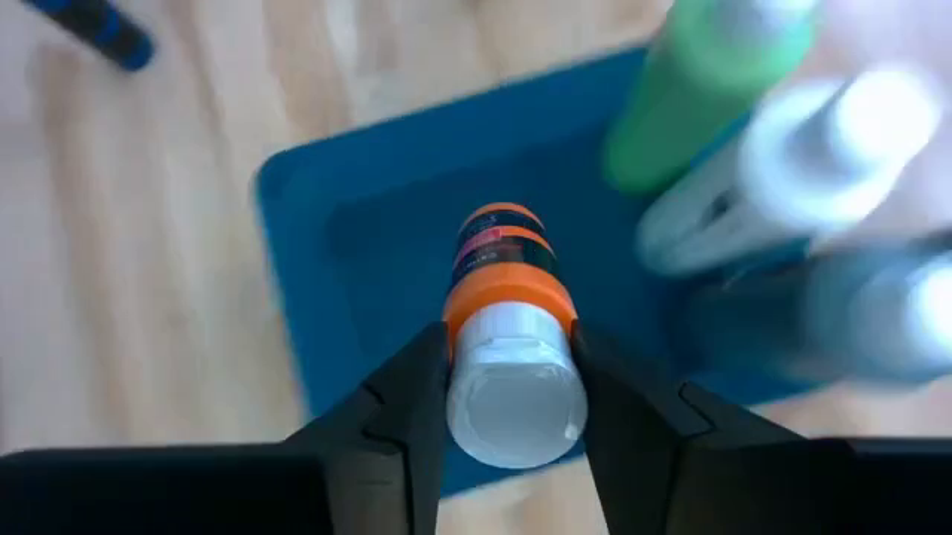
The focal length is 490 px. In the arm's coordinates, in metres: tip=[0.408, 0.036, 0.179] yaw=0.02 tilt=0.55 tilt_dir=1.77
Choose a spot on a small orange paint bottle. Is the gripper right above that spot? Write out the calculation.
Small orange paint bottle: at (516, 406)
Spot straight below the gripper: (521, 345)
Gap right in the image ≈ -0.001 m
Gap up in the image ≈ -0.011 m
Image right, in the arm's axes = (cos(yaw), sin(yaw)) = (cos(0.02), sin(0.02)) = (1.000, 0.020)
Image up, in the arm's axes = (-sin(yaw), cos(yaw)) = (-0.020, 1.000)
Move = gap right * image right + gap up * image up = -0.001 * (1.000, 0.020) + (-0.011) * (-0.020, 1.000) = (-0.001, -0.011) m
Goal = tip + move = (0.408, 0.036) + (-0.001, -0.011) = (0.407, 0.025) m
Distance to move = sqrt((-0.001)^2 + (-0.011)^2) = 0.011 m
Lined up (within 0.02 m)? 0.011 < 0.02, so yes
